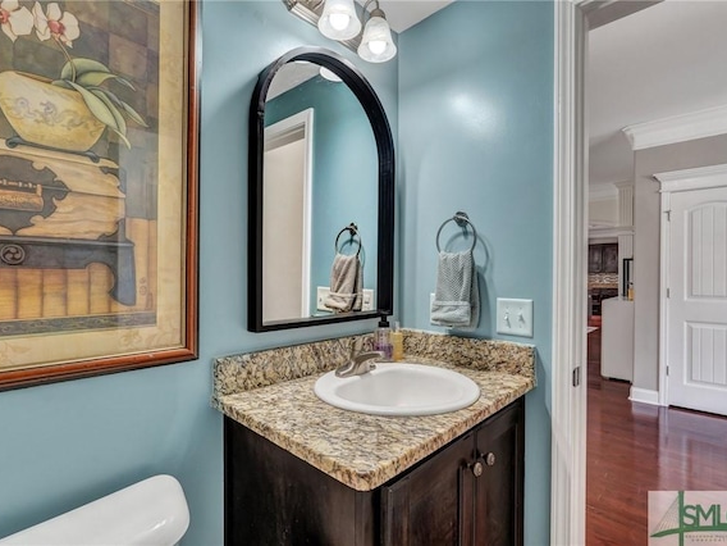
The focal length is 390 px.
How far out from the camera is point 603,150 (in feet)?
13.4

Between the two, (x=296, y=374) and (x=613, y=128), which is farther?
(x=613, y=128)

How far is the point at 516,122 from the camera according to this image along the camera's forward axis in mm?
1317

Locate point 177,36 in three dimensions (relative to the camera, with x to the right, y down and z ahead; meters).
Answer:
(-0.48, -0.61, 1.02)

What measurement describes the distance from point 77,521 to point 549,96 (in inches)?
64.5

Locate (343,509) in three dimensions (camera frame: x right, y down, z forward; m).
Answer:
(-0.04, 0.47, 0.79)

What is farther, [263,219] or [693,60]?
[693,60]

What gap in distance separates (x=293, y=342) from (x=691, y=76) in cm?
312

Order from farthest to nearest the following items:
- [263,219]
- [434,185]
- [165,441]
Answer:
[434,185]
[263,219]
[165,441]

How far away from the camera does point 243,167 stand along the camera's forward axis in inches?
45.5

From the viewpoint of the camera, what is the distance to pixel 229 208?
3.70 ft

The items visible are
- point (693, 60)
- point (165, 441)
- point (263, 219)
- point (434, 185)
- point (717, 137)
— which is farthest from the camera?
point (717, 137)

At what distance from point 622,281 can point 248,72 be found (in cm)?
599

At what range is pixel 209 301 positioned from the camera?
1086 millimetres

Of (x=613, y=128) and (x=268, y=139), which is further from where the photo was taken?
(x=613, y=128)

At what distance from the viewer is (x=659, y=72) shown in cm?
250

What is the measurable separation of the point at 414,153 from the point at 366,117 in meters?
0.24

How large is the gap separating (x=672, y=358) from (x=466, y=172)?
3268 millimetres

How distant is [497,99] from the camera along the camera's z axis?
1.36 m

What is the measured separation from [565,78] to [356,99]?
28.6 inches

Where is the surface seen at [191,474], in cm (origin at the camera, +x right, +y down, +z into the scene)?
(-46, 54, 105)

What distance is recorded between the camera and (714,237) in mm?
3179

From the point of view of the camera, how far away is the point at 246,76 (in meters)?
1.17
